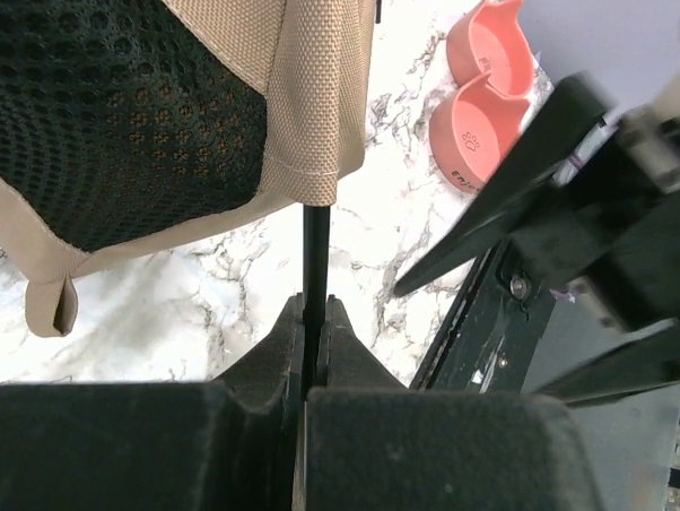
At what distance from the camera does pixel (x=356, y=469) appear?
31 millimeters
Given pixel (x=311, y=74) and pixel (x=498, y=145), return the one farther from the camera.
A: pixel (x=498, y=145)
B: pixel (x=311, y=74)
A
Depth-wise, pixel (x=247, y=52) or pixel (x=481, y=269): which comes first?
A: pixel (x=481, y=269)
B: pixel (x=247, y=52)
B
